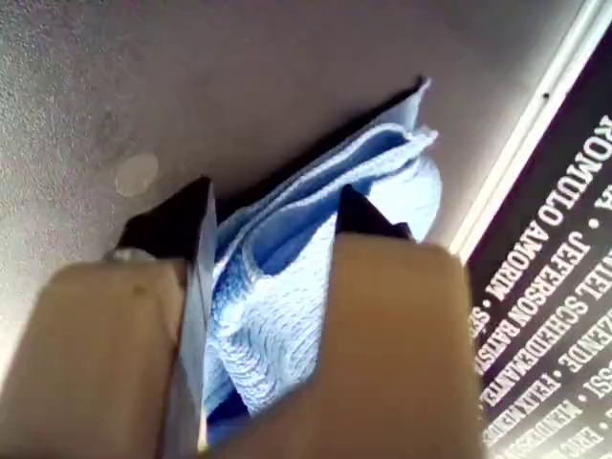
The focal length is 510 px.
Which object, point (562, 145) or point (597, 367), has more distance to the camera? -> Point (597, 367) lies farther out.
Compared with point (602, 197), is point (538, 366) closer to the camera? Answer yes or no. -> no
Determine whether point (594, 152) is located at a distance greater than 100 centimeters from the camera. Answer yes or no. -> no
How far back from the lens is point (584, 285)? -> Approximately 62.7 centimeters.
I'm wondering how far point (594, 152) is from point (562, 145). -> Estimated: 3.2 centimeters.
